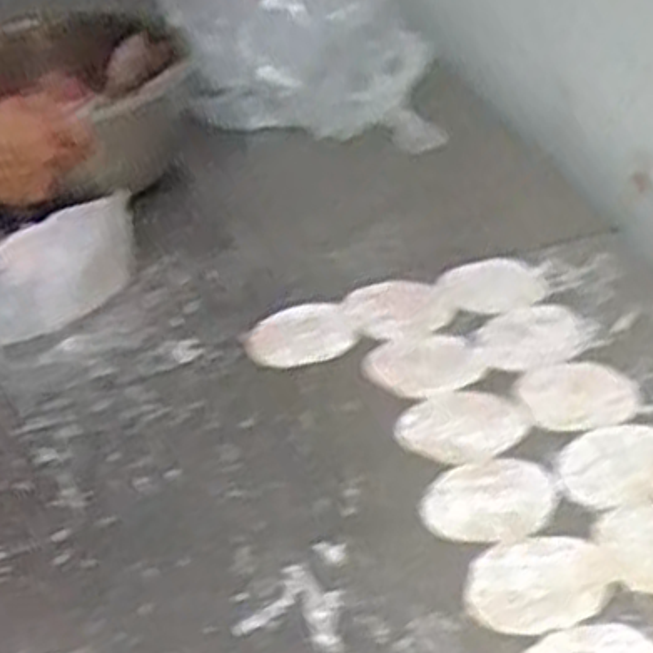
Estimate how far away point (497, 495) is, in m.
0.770
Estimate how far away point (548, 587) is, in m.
0.710
